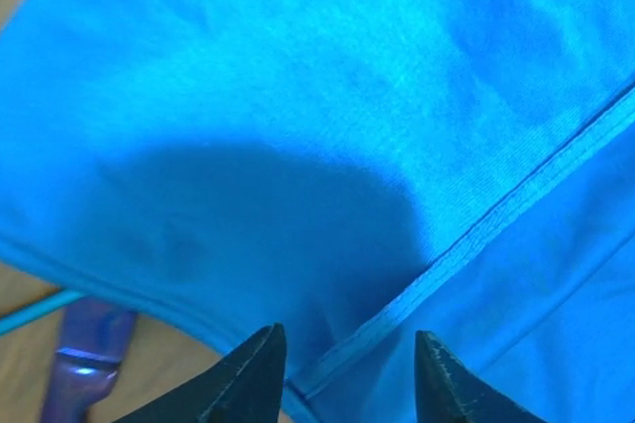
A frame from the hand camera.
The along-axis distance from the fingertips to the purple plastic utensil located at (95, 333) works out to 7 mm.
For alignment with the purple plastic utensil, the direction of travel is left.
